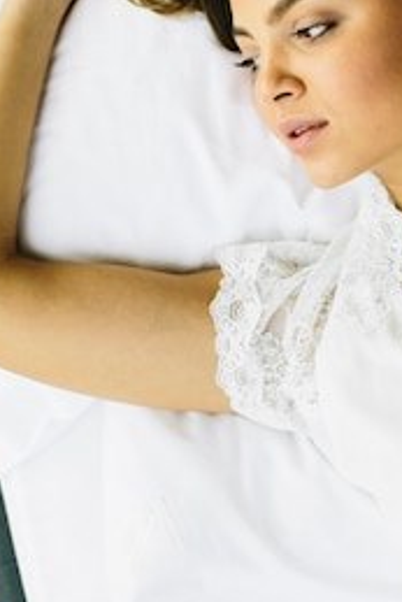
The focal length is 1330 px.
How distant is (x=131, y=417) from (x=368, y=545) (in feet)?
0.97

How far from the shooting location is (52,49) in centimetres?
154

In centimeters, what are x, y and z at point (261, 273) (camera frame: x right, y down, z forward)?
(7, -3, 145)

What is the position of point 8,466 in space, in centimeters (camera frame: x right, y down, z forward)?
(-22, 19, 153)

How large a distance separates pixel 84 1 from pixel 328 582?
0.71 m

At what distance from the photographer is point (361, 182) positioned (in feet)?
4.90

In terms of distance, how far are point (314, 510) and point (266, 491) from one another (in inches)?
2.2

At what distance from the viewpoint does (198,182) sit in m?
1.53

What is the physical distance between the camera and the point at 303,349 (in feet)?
4.53

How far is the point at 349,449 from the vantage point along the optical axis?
135 centimetres

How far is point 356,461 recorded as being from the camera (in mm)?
1358

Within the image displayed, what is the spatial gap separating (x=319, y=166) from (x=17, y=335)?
1.17 ft

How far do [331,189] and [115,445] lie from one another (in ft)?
1.22

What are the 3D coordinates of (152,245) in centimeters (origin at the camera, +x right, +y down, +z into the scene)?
(-5, -6, 151)

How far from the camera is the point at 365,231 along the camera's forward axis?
1444 millimetres

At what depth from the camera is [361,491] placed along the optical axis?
57.2 inches

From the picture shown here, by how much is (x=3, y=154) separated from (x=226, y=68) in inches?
10.7

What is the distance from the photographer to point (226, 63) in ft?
5.06
